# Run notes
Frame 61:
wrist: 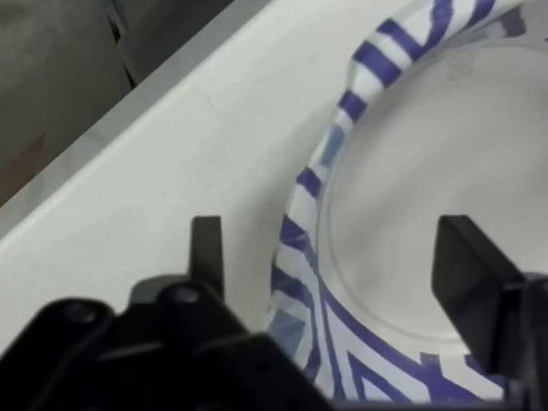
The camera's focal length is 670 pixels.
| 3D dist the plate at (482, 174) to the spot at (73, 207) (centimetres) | 12.5 |
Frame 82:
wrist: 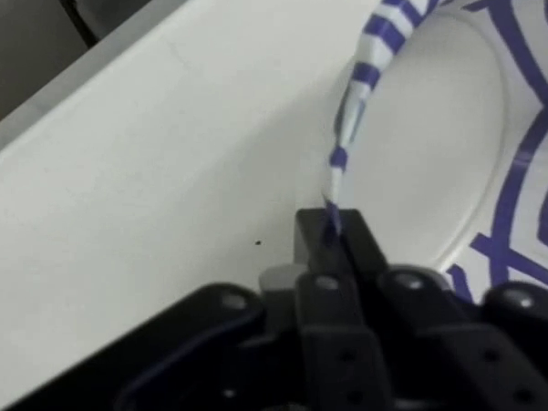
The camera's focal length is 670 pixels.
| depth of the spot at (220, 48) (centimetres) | 20.8 |
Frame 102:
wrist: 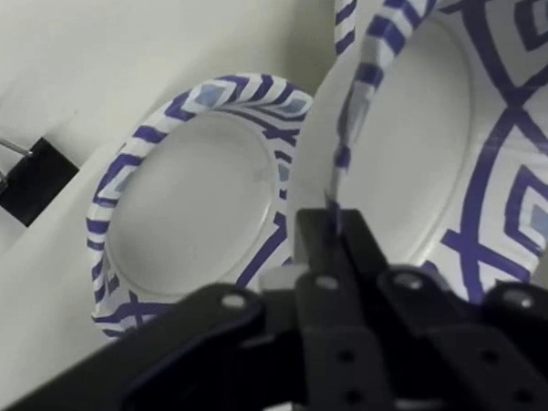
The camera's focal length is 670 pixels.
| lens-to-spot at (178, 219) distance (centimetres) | 32.4 |
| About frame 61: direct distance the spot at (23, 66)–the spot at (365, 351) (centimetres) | 88.1 |
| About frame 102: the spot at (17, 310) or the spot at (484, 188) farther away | spot at (17, 310) |
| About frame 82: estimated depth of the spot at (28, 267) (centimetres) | 21.4 |
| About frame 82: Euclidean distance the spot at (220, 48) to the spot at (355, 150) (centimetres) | 6.3 |
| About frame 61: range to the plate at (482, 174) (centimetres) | 21.5 |
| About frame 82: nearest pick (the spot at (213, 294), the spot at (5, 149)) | spot at (213, 294) |
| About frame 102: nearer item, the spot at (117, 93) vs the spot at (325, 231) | spot at (325, 231) |
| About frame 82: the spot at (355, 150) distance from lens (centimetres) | 23.9 |
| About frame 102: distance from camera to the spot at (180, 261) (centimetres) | 33.5 |
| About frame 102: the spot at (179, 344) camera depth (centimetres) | 10.7 |
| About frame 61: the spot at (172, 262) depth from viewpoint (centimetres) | 19.8 |
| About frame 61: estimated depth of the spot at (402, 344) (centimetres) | 23.0 |
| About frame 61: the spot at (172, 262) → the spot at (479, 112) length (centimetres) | 10.2 |
